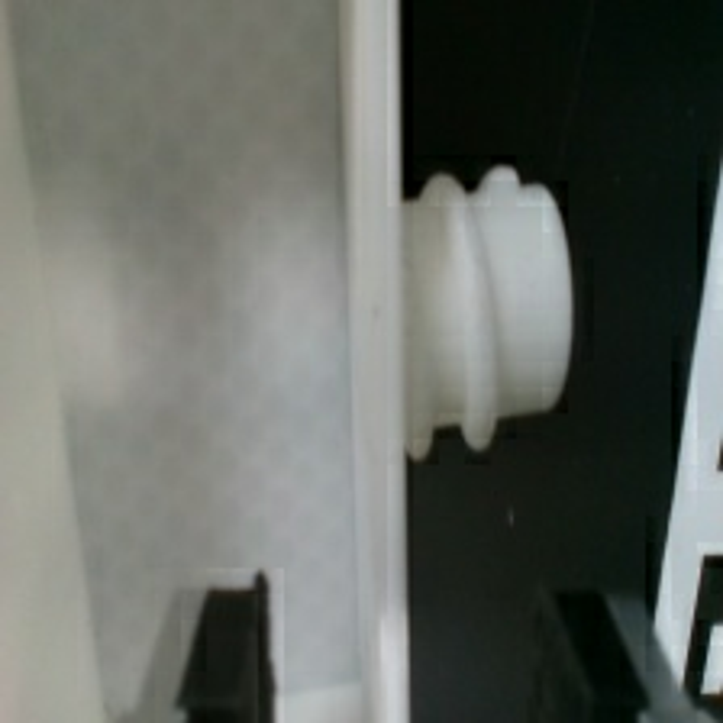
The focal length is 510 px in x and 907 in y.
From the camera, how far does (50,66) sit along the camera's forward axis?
0.306ft

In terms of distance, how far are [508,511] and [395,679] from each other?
0.187 ft

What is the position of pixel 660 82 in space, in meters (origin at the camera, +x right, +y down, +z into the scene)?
(0.062, -0.033, 0.109)

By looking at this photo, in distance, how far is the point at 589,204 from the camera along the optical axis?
11.2cm

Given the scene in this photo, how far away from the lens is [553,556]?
12.6 centimetres

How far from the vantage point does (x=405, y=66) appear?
4.00 inches

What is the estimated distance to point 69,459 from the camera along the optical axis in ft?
0.348

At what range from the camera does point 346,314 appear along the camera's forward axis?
108 millimetres

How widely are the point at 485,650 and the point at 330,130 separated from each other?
0.267ft

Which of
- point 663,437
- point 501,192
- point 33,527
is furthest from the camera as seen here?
point 663,437

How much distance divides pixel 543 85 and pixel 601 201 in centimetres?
2.0

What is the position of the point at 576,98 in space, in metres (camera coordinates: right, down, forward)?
(0.044, -0.030, 0.107)

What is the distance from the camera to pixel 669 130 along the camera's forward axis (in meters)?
0.111

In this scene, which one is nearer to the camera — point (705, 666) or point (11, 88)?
point (11, 88)

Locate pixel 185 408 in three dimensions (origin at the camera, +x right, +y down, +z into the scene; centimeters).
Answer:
(-3.8, 0.6, 10.7)

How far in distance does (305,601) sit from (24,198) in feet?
0.241

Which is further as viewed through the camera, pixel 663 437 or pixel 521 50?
pixel 663 437

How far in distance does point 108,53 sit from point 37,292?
3.0cm

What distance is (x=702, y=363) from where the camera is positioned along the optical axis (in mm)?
122

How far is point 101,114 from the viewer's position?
96 millimetres

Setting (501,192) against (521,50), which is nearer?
(501,192)

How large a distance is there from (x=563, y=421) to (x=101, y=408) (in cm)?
10.2

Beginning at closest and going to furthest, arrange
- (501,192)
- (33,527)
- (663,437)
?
(501,192), (33,527), (663,437)
